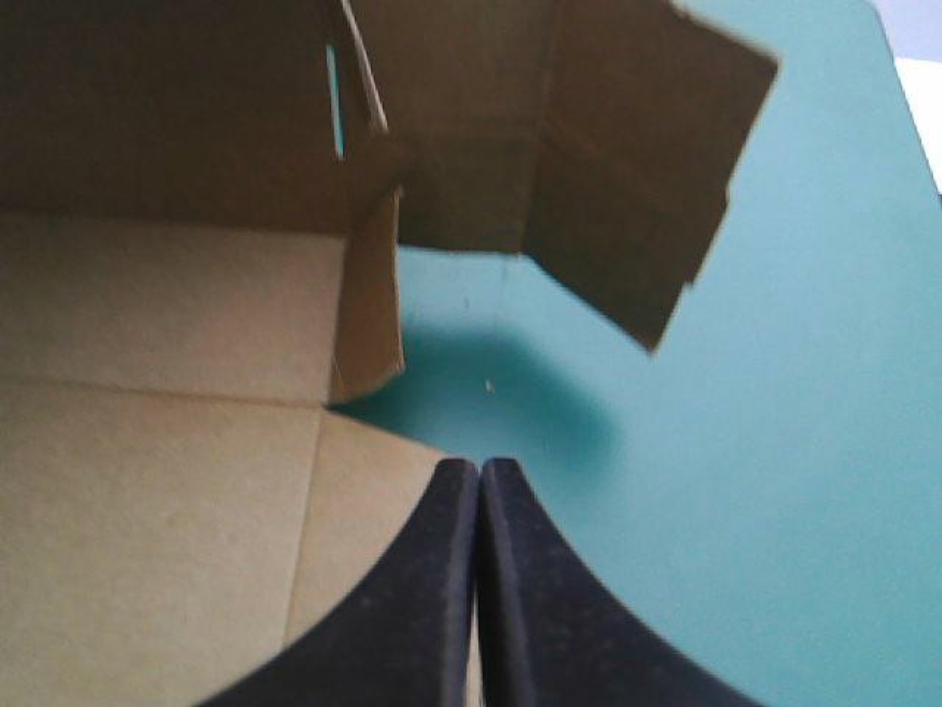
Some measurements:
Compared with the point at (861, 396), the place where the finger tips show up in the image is lower.
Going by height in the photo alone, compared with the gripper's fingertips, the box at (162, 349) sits higher.
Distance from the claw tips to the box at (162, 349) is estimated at 0.35 meters.
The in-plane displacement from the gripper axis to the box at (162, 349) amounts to 0.18 meters left and 0.09 meters down.
